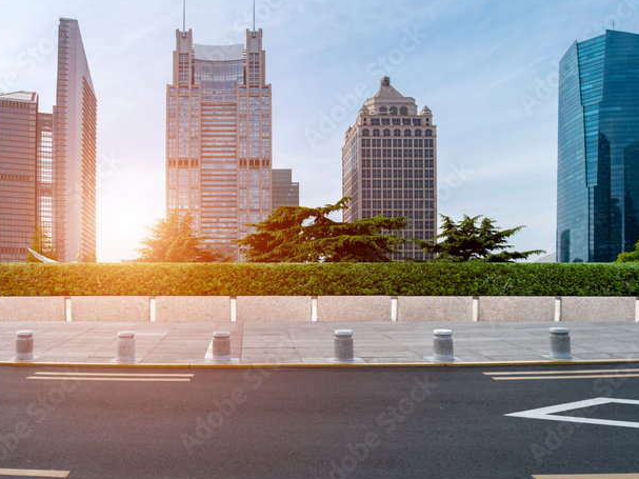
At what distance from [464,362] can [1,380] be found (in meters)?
9.37

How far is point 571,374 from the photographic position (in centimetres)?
966

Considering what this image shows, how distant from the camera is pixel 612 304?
17962 mm

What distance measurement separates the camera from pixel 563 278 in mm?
18532

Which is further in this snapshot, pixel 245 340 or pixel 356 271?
pixel 356 271

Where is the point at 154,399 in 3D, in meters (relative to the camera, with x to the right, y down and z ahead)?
(-2.65, 2.57, 7.28)

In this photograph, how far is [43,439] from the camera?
5385 mm

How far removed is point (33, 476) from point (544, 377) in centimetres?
872

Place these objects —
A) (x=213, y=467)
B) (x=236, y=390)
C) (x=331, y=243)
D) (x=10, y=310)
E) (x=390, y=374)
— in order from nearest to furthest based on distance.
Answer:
1. (x=213, y=467)
2. (x=236, y=390)
3. (x=390, y=374)
4. (x=10, y=310)
5. (x=331, y=243)

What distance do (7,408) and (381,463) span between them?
5.49 m

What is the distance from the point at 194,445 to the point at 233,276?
41.8 feet

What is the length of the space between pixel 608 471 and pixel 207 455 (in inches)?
164

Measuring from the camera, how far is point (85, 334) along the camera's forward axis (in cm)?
1363

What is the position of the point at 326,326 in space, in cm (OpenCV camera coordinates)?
(20, 295, 1558)

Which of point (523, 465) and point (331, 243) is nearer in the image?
point (523, 465)

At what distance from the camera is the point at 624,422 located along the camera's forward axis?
6.48 meters

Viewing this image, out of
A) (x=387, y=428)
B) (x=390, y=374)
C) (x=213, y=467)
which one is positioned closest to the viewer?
(x=213, y=467)

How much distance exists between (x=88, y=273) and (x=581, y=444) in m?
16.8

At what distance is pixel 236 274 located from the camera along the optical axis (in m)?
17.8

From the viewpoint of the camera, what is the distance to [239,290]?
58.7ft

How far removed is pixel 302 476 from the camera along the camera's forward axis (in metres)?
4.54

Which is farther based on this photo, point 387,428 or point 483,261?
point 483,261

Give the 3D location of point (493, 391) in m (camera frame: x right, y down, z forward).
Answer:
(2.96, 2.64, 8.20)
